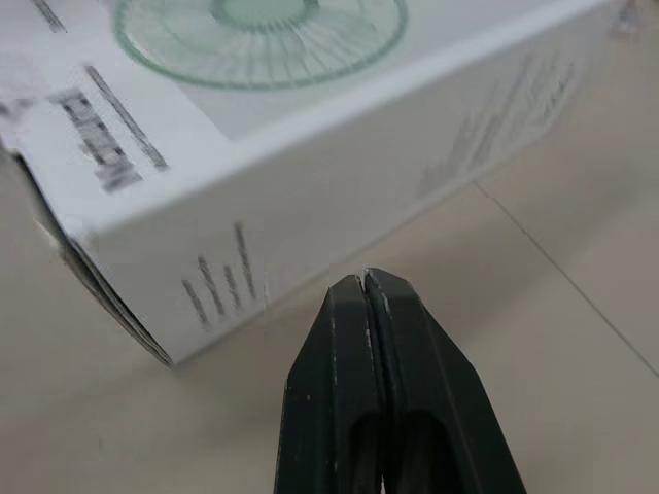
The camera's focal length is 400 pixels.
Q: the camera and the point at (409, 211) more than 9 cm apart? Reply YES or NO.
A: YES.
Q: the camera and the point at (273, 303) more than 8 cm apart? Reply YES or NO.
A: YES.
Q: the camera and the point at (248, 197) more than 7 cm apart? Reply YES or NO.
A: YES.
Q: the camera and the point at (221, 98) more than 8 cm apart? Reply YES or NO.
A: YES.
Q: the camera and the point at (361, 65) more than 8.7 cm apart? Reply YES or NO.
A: YES.
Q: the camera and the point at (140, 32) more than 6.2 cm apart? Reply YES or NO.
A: YES.
